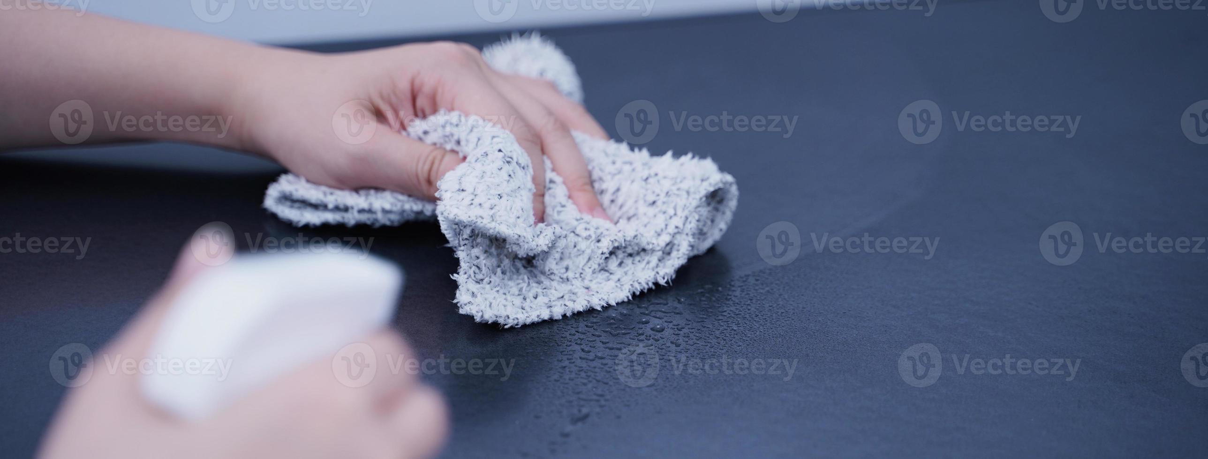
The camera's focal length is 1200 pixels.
**which one is more distant the microfiber cloth located at [504, 208] or the surface at [341, 92]**
the surface at [341, 92]

**What distance separates the surface at [955, 390] from the camera?**
42.5 centimeters

**What's the camera's distance to the surface at [516, 333]?**
45.7 centimeters

**Compute the norm of the vector from the microfiber cloth located at [504, 208] to the surface at [516, 333].**
4.8 centimeters

